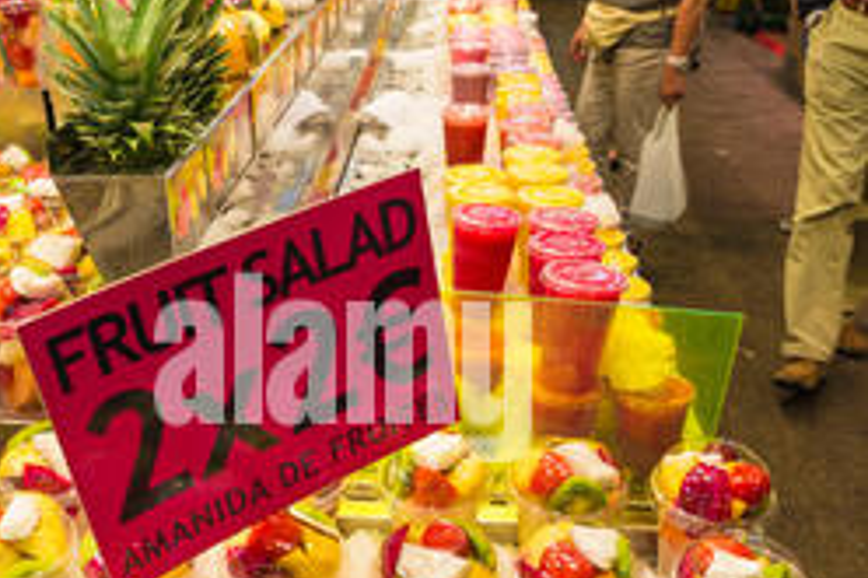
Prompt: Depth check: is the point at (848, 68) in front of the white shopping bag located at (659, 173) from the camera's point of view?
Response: yep

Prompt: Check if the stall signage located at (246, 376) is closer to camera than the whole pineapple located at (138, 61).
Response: yep

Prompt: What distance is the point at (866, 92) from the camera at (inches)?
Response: 99.7 in

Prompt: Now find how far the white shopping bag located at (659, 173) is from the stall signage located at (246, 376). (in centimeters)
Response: 264.8 cm

